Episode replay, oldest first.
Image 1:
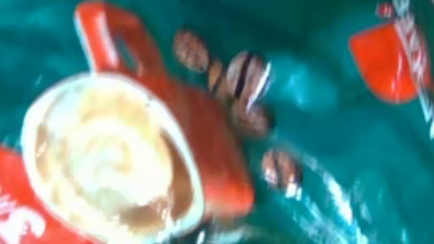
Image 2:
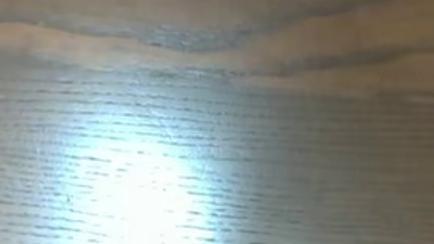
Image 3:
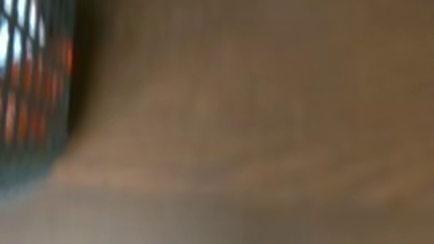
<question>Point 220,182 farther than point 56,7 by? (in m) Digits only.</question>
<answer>0.076</answer>
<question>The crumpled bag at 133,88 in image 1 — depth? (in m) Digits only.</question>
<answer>0.130</answer>
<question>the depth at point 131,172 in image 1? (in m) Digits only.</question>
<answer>0.143</answer>
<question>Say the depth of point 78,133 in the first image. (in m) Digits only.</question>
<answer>0.140</answer>
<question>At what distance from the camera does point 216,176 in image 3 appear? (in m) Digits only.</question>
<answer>0.467</answer>
